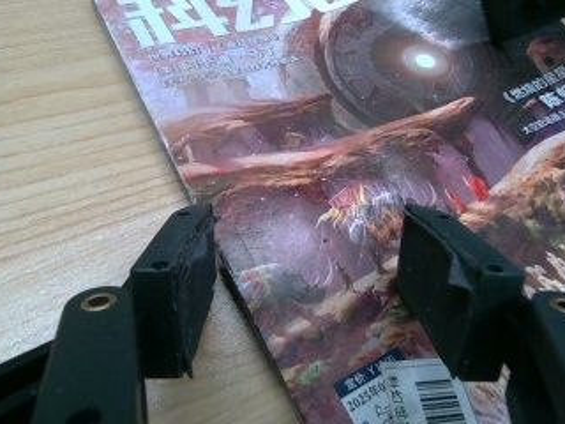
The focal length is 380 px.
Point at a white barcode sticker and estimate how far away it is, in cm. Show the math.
Location: (428, 394)
Endpoints: (387, 391), (465, 391)
Size in the image = 465 - 387 = 78 px
Physical size ≈ 1.7 cm
Distance from the camera = focal length * physical size / size in the image = 380 * 1.7 / 78 = 8.3 cm
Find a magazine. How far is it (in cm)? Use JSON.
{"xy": [341, 110], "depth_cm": 14.9}
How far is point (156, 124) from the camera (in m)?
0.137
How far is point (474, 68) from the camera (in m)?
0.170
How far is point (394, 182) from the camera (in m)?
0.120
